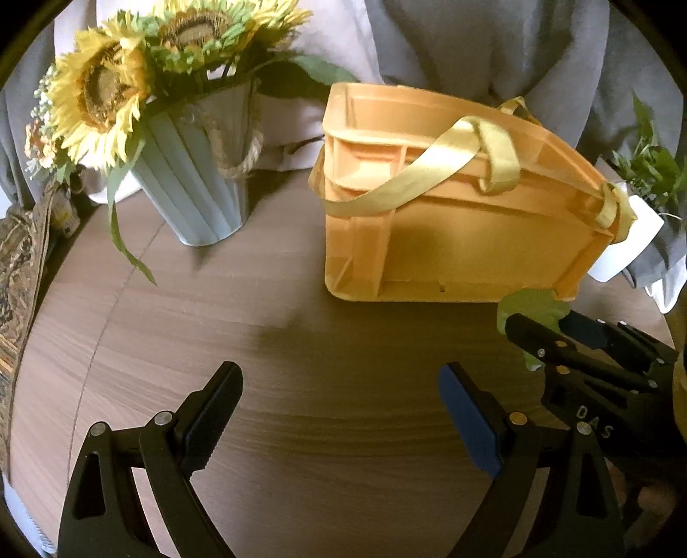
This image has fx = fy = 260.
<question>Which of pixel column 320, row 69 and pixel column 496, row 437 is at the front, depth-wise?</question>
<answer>Looks like pixel column 496, row 437.</answer>
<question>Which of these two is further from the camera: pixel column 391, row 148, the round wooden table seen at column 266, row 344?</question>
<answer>The round wooden table seen at column 266, row 344 is further away.</answer>
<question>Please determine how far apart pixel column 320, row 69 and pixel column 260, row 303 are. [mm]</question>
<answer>246 mm or so.</answer>
